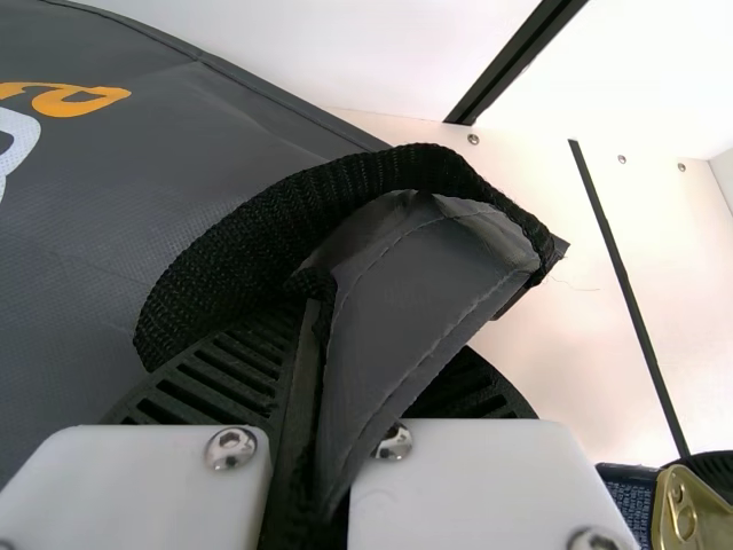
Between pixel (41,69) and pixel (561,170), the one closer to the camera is pixel (41,69).
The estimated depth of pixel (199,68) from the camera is 14 inches.
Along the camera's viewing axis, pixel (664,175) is 24 inches out.
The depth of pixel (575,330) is 18 inches.
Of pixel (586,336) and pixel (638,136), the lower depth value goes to pixel (586,336).
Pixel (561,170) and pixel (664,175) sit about 8 inches from each other.
